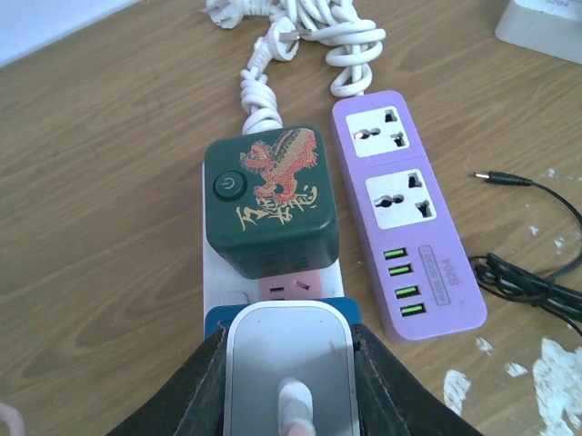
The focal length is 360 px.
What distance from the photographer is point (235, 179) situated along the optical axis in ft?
0.505

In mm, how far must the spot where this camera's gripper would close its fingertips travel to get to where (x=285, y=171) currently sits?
82

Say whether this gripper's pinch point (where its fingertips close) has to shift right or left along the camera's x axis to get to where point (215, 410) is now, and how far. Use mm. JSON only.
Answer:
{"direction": "left", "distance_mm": 17}

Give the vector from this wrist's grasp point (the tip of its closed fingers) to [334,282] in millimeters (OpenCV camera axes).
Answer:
(23, -1, 99)

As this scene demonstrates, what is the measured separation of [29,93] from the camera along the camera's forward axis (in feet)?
1.055

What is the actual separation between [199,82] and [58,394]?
250mm

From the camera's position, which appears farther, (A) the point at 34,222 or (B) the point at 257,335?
(A) the point at 34,222

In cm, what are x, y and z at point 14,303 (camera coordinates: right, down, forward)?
(-18.9, 5.6, 24.2)

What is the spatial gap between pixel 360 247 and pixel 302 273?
50 mm

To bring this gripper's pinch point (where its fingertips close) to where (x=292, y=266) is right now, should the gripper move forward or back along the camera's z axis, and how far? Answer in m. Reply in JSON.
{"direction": "forward", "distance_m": 0.086}

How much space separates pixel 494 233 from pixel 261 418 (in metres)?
0.201

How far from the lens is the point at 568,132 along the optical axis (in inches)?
9.68

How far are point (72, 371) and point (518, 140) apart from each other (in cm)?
33.4

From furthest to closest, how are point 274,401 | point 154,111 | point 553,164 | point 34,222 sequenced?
point 154,111
point 34,222
point 553,164
point 274,401

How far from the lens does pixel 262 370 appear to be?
8.4 centimetres

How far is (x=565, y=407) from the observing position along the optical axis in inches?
7.28

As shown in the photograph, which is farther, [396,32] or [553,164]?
[396,32]

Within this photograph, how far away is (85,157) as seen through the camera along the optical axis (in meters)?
0.285

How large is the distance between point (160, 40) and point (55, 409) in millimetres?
306

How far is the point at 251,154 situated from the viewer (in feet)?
0.524

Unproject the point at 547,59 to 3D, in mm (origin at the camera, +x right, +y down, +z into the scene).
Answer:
(199, -125, 271)

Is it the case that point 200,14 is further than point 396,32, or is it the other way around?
point 200,14

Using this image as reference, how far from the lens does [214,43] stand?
319 mm

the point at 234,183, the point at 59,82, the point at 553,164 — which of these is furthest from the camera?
the point at 59,82

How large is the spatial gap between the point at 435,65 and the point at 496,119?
0.215 ft

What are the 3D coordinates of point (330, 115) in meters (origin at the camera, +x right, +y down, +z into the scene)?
(0.031, -0.081, 0.272)

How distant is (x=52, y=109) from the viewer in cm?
31.0
